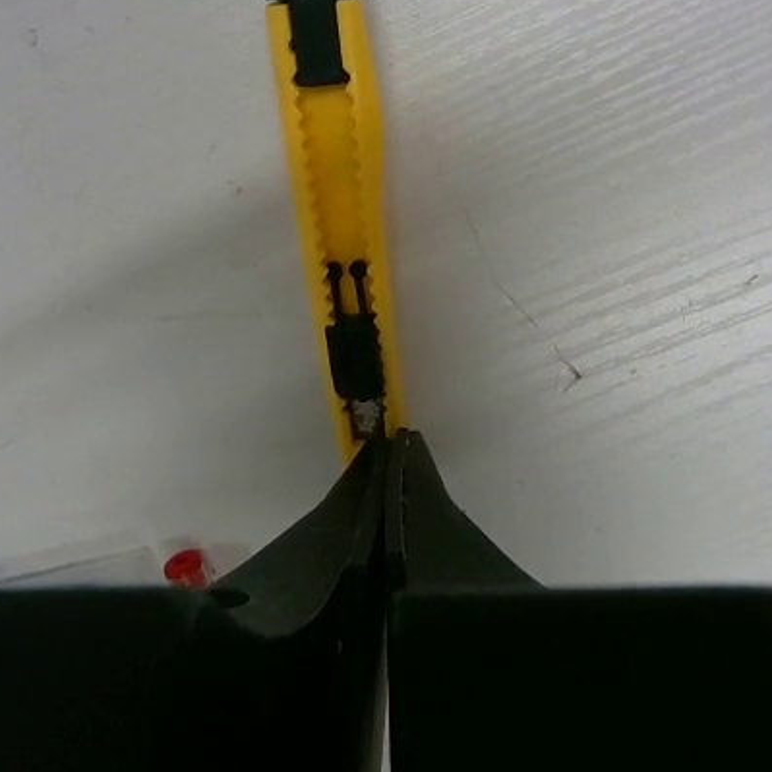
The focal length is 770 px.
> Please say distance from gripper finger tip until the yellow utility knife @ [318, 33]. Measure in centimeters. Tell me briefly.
The gap from the gripper tips to the yellow utility knife @ [318, 33] is around 7.6 centimeters.
